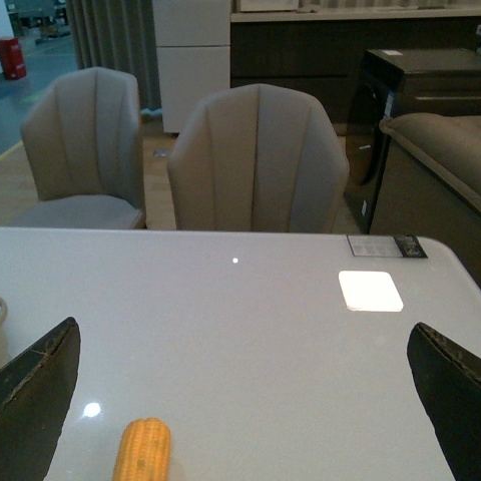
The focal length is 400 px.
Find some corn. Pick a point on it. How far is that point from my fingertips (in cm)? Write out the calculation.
Where the fingertips would meet: pixel (242, 334), depth ≈ 10.0 cm
Corn: pixel (144, 446), depth ≈ 38.3 cm
Ahead = object depth − fingertip depth = 38.3 − 10.0 = 28.3 cm
Right of the fingertips ≈ -7.2 cm
Down from the fingertips ≈ 17.2 cm
Straight-line distance = √(ahead² + right² + down²) = √(28.3² + (-7.2)² + 17.2²) = 33.9 cm
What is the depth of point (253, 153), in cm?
104.5
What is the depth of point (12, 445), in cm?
7.2
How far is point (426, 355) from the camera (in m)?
0.093
